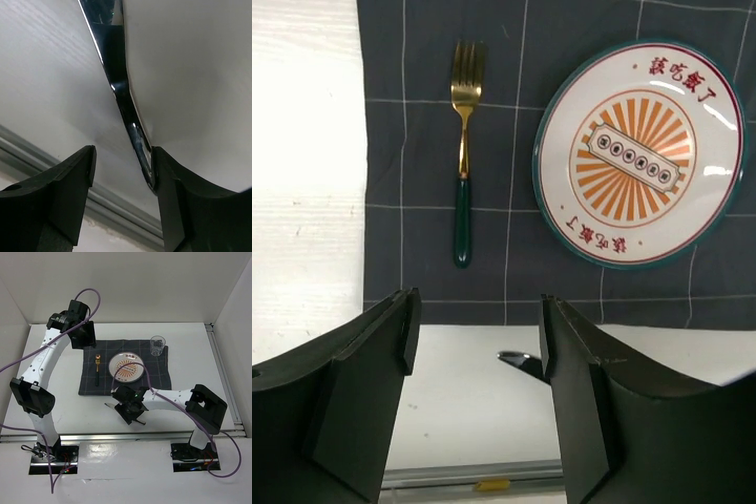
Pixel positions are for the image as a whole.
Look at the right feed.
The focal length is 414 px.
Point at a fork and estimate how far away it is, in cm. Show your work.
Pixel: (462, 156)
Edge pixels: (453, 261), (469, 43)
Size in pixels = √((469 - 453)² + (261 - 43)²) = 219 px
True size ≈ 18.4 cm
Distance = focal length × true size / size in pixels = 414 × 18.4 / 219 = 34.8 cm
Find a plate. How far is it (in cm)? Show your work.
Pixel: (639, 152)
Edge pixels: (557, 235), (720, 71)
Size in pixels = √((720 - 557)² + (235 - 71)²) = 231 px
True size ≈ 19.6 cm
Distance = focal length × true size / size in pixels = 414 × 19.6 / 231 = 35.1 cm
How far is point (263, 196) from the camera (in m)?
0.348
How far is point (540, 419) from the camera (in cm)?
46.1
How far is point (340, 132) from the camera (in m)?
0.341
